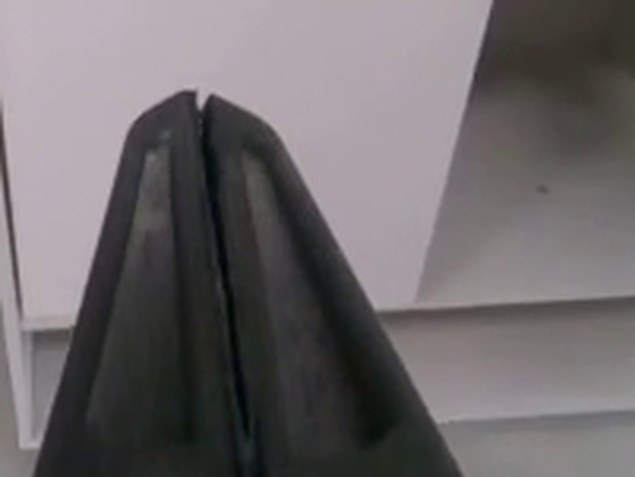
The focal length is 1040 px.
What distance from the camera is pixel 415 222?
56.1cm

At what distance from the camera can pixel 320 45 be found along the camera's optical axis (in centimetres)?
47.5

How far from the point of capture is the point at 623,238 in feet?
2.17

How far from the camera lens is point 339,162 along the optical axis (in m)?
0.52

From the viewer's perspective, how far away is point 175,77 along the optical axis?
47.0cm

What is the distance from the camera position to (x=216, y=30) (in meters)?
0.46

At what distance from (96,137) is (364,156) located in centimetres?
13.4

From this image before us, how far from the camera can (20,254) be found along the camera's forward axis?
1.730 ft

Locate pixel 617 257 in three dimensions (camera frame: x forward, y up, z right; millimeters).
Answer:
(652, -10, 172)

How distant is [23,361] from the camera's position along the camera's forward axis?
0.57 m

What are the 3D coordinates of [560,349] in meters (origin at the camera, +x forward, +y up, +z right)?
(0.718, -0.071, 0.153)

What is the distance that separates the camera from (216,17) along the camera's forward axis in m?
0.45

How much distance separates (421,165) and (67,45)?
19.0cm

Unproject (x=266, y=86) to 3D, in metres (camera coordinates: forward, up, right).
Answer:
(0.483, 0.071, -0.025)
